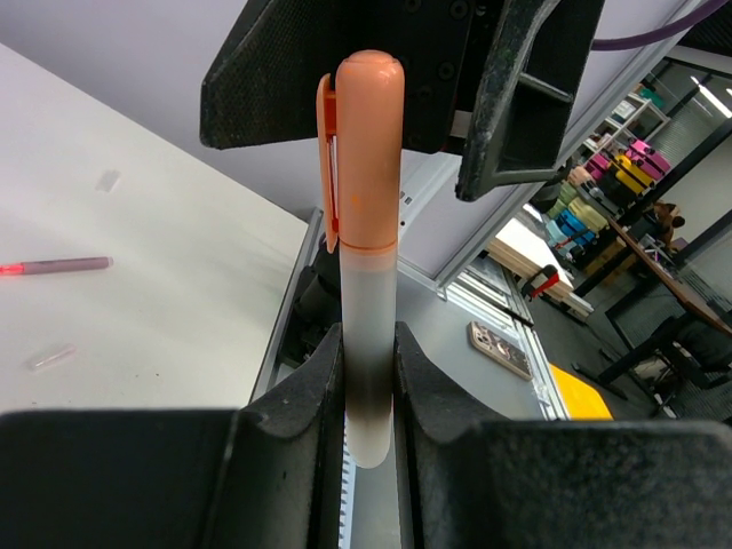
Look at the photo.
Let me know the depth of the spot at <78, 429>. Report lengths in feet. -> 0.1
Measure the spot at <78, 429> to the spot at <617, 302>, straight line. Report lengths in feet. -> 15.9
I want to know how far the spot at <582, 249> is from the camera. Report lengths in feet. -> 14.1
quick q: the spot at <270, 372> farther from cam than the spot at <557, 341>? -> no
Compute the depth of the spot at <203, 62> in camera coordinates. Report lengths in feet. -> 2.4
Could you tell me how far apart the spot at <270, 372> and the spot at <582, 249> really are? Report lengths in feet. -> 14.3
